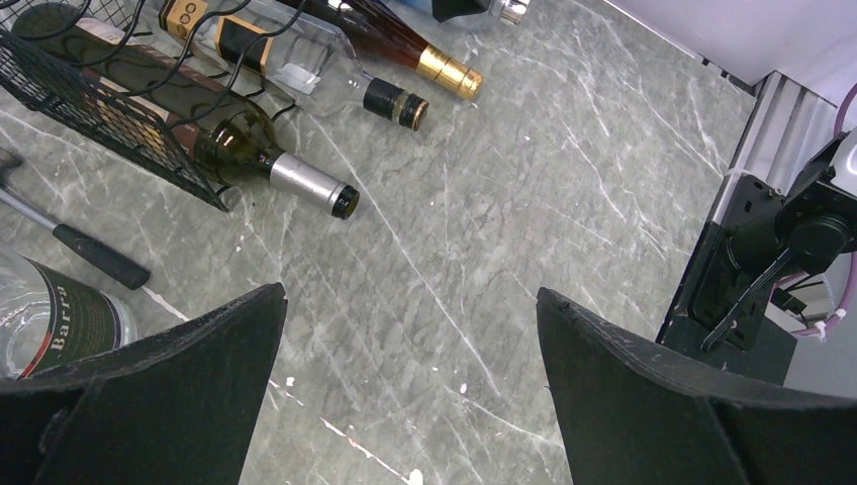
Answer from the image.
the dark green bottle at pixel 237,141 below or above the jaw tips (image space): Above
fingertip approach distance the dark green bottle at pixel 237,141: 19.4 centimetres
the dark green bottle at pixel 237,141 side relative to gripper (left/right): Left
